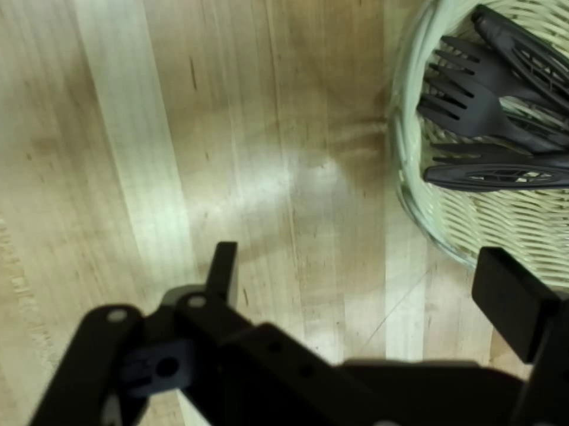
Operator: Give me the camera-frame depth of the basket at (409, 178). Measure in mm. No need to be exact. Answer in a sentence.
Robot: The basket at (409, 178) appears at a camera distance of 172 mm.
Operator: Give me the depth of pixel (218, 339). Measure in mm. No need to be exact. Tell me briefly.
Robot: Pixel (218, 339) appears at a camera distance of 95 mm.
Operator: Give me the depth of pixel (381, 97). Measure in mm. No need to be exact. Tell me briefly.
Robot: Pixel (381, 97) appears at a camera distance of 215 mm.
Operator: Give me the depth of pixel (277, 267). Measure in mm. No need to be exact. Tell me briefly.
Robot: Pixel (277, 267) appears at a camera distance of 237 mm.
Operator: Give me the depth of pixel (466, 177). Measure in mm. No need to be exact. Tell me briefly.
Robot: Pixel (466, 177) appears at a camera distance of 212 mm.
